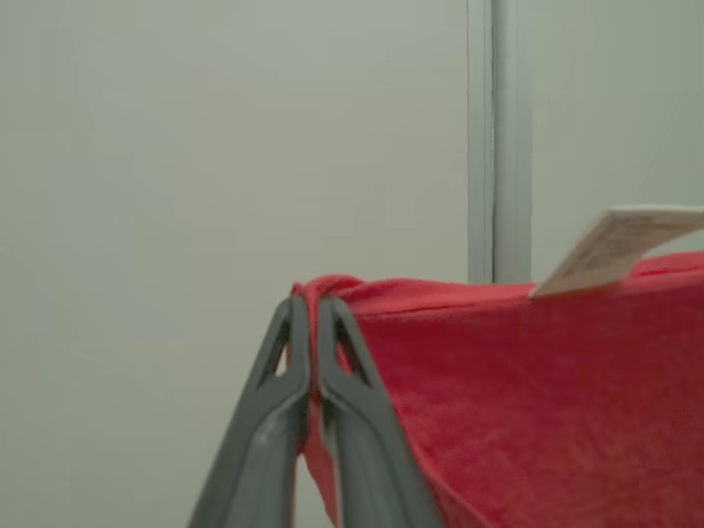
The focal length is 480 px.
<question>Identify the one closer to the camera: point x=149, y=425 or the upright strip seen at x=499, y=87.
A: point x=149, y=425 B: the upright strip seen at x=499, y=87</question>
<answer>A</answer>
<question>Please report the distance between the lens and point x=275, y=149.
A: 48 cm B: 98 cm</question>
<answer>A</answer>
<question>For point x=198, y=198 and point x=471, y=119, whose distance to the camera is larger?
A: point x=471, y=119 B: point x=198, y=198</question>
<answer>A</answer>
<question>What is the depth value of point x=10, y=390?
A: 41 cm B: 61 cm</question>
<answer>A</answer>
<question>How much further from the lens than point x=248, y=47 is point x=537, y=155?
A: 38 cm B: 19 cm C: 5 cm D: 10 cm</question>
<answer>D</answer>
